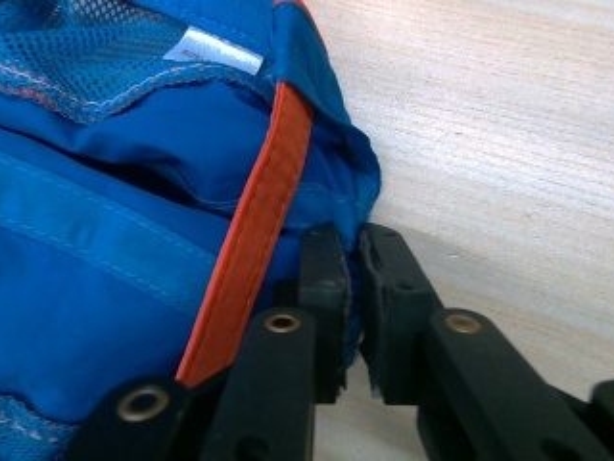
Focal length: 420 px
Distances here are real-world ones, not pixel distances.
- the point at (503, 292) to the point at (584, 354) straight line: 2.4 centimetres
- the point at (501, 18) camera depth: 12.1 centimetres
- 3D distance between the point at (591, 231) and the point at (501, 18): 6.6 centimetres
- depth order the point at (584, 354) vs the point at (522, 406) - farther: the point at (584, 354)
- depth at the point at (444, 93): 12.4 centimetres
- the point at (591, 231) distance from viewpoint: 11.0 centimetres
